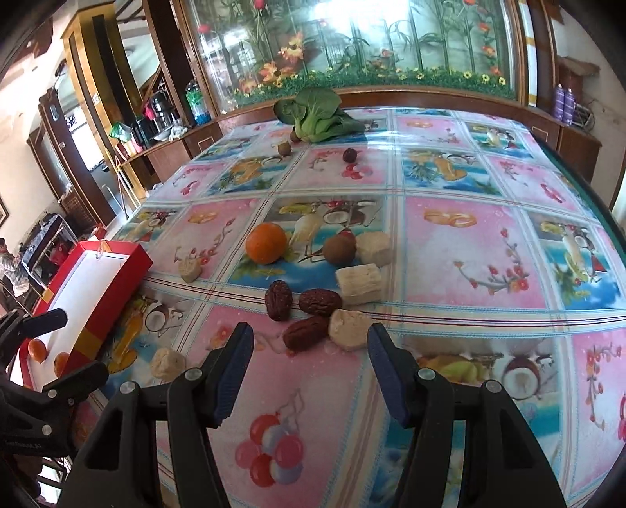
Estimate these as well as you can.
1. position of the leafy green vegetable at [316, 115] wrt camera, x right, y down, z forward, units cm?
(1.0, -24.2, 33.8)
